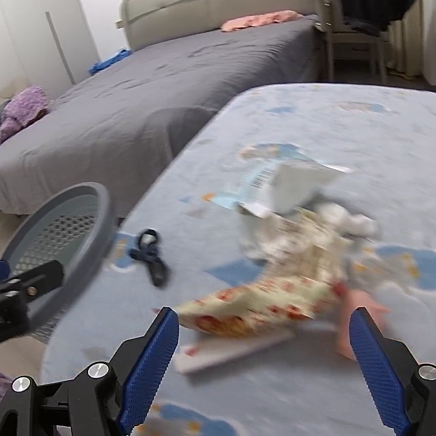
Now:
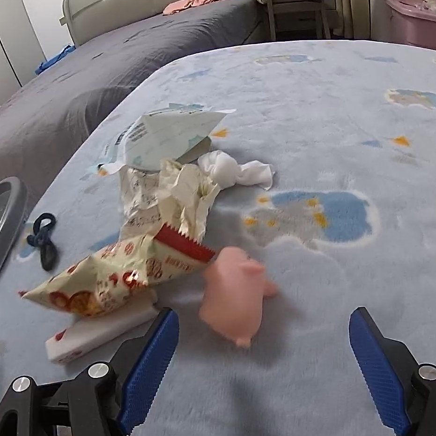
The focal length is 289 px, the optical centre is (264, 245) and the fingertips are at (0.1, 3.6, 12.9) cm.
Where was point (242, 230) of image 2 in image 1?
[355, 274]
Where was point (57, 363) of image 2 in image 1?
[184, 375]
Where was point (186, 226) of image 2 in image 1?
[328, 271]
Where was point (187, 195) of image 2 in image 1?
[328, 246]
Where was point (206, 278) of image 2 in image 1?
[340, 314]
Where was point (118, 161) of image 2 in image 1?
[258, 204]
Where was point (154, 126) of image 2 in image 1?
[289, 176]
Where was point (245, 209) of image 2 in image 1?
[355, 256]
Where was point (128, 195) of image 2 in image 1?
[267, 236]
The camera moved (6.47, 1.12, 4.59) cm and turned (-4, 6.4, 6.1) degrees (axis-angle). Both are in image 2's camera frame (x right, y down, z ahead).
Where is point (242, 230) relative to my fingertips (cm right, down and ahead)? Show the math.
In image 1: (355, 274)
Lens distortion: small
With the camera's turn undone = (355, 274) rotated by (4, -6.4, -6.1) degrees = (322, 245)
Disparity in x = 322 - 242 = 80 px
Pixels from centre = 322 - 264 = 58 px
Depth = (focal length * move right - pixels from centre * move ahead) / disparity = (289 * 6.47 - 58 * 4.59) / 80 = (1869.83 - 266.22) / 80 = 1603.61 / 80 = 20.0 cm
Right of the camera = (x - centre x) * depth / focal length = (242 - 264) * 20.0 / 289 = -1.5 cm
Down from the camera = (y - centre y) * depth / focal length = (230 - 245) * 20.0 / 289 = -1.0 cm
Offset = (right, down, depth) - fingertips = (-1.5, -1.0, 20.0) - (0.1, 3.6, 12.9) = (-1.6, -4.6, 7.1) cm
Would the fingertips close on that exact spot? no
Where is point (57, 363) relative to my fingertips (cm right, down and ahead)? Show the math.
In image 1: (184, 375)
Lens distortion: too large to triangulate
Depth ≈ 14.8 cm
Right of the camera ≈ -14.1 cm
Down from the camera ≈ 8.1 cm
Offset = (right, down, depth) - fingertips = (-14.1, 8.1, 14.8) - (0.1, 3.6, 12.9) = (-14.2, 4.5, 1.9) cm
Would the fingertips close on that exact spot? no
